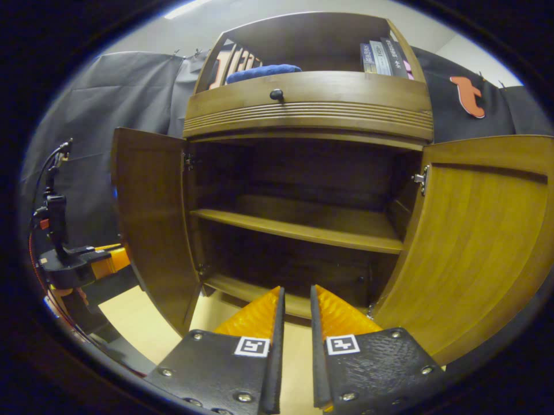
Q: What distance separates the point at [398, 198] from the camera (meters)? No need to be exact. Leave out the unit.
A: 0.40
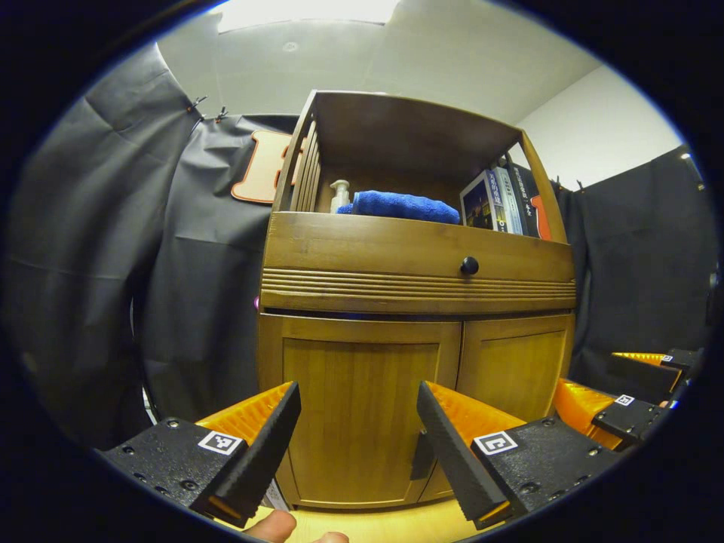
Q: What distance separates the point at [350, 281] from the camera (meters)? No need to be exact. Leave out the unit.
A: 0.29
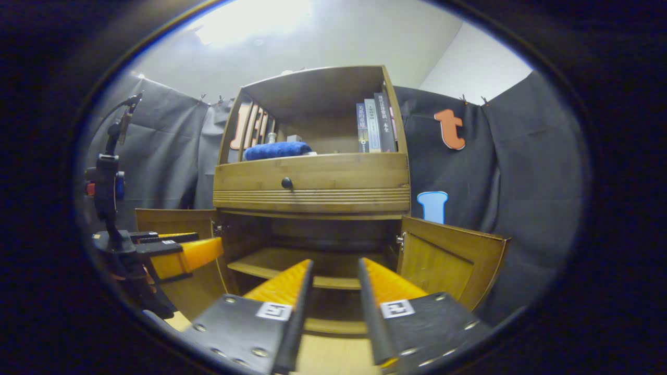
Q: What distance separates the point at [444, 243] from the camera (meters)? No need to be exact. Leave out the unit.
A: 0.18
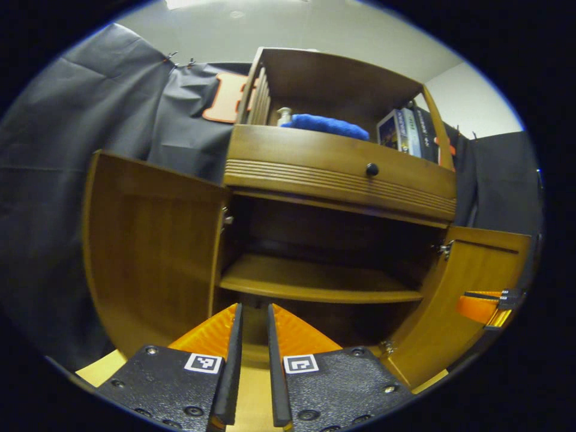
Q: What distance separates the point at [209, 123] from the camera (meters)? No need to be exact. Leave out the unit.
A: 0.62
